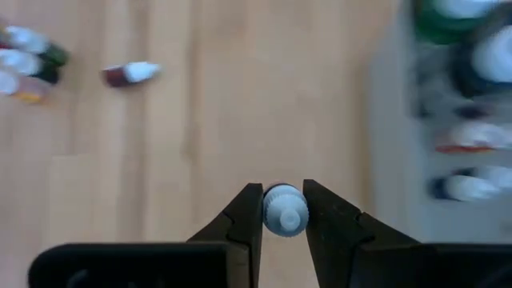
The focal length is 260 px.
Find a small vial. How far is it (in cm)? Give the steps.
Pixel: (125, 75)
Opposite edges: (104, 79), (159, 68)
Size in pixels = sqrt((159 - 104)^2 + (79 - 68)^2) = 56 px
Real size: about 4.9 cm
Distance = focal length * real size / size in pixels = 260 * 4.9 / 56 = 22.8 cm
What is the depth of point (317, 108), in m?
0.234
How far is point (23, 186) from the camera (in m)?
0.239
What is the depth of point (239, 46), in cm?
24.6
